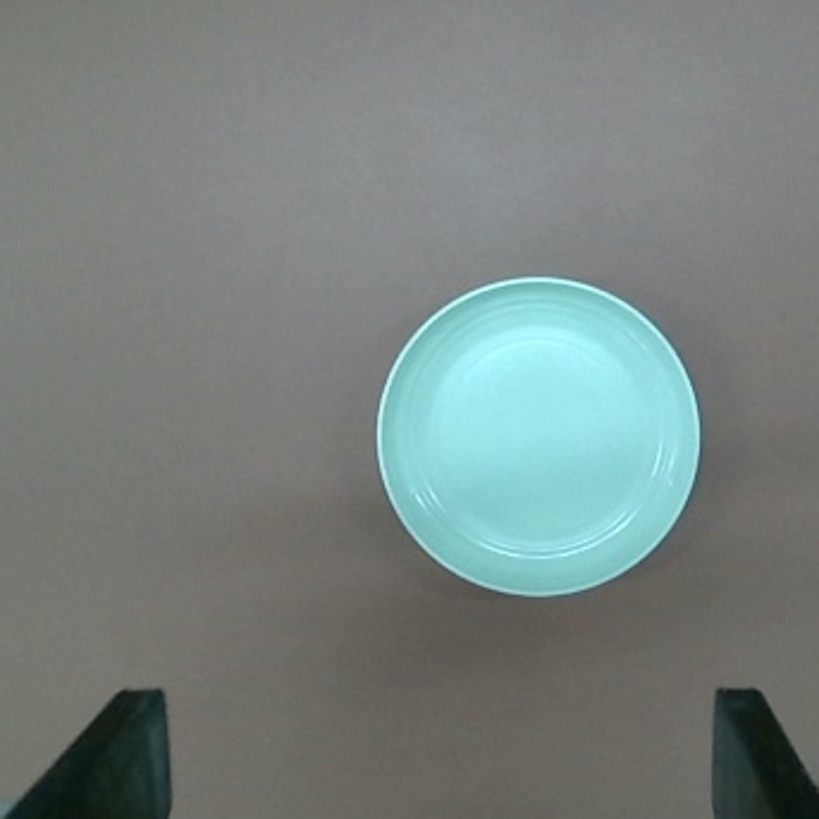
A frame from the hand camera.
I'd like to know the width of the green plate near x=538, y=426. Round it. 20 cm.
